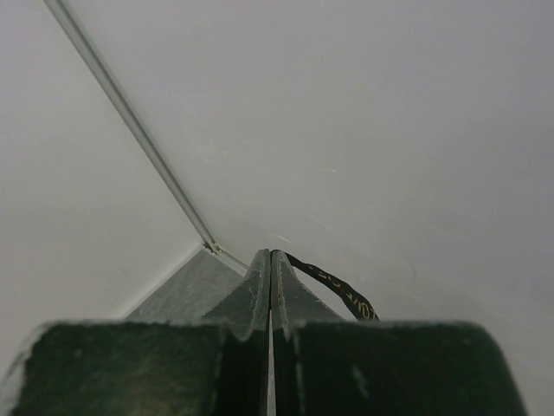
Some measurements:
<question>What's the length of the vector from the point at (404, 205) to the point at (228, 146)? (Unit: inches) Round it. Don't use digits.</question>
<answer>eleven inches</answer>
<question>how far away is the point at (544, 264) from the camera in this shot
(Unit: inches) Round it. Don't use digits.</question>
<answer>eleven inches</answer>
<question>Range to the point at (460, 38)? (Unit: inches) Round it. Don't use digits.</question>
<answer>eight inches</answer>
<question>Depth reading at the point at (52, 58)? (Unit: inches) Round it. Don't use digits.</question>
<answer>twenty-four inches</answer>
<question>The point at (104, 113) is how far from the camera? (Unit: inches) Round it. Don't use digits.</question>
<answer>twenty-seven inches</answer>
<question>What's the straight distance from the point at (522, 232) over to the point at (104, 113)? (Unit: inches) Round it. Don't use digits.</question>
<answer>twenty-nine inches</answer>
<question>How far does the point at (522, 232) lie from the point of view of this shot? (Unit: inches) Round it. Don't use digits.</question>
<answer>eleven inches</answer>
